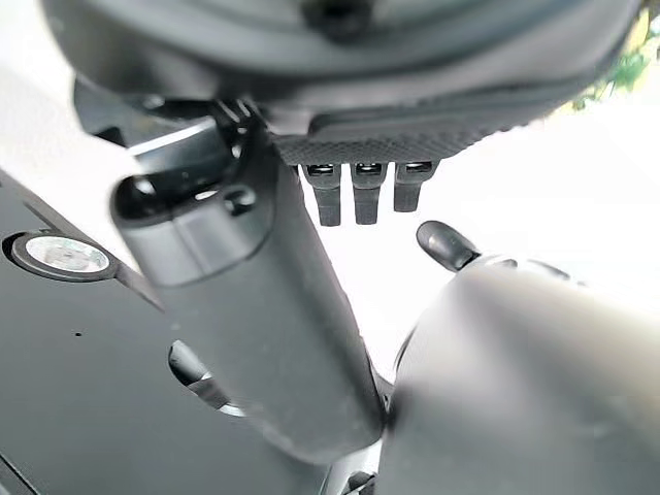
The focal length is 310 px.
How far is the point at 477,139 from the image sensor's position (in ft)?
0.230

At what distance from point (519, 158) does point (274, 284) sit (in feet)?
1.917

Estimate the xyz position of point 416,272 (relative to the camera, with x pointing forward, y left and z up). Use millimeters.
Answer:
(570, -160, -29)

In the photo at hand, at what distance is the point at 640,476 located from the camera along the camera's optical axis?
48 millimetres

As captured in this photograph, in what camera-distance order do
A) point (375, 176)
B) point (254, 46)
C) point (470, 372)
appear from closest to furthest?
1. point (254, 46)
2. point (470, 372)
3. point (375, 176)

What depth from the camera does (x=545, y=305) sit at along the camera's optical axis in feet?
0.232

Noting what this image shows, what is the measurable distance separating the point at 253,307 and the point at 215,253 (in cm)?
1.4

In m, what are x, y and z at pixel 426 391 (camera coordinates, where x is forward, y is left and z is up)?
(0.081, -0.025, -0.035)

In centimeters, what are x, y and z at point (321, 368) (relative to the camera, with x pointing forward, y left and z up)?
(7.4, 0.2, -2.7)

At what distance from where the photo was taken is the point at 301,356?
7.0 cm

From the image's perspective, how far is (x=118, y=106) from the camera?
5.1cm

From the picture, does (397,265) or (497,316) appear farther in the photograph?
(397,265)

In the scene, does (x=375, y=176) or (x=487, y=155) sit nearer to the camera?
(x=375, y=176)

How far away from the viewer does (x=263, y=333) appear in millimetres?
65

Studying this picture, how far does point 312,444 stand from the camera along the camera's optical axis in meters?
0.084

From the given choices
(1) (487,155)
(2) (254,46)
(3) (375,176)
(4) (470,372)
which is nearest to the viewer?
(2) (254,46)

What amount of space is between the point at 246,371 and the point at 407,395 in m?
0.052

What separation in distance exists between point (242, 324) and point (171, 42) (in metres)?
0.047

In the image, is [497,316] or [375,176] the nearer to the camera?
[497,316]

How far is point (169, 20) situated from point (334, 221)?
159 mm

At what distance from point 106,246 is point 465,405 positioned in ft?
2.700

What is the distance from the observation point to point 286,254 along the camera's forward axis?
0.061 meters

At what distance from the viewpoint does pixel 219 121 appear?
2.14 inches
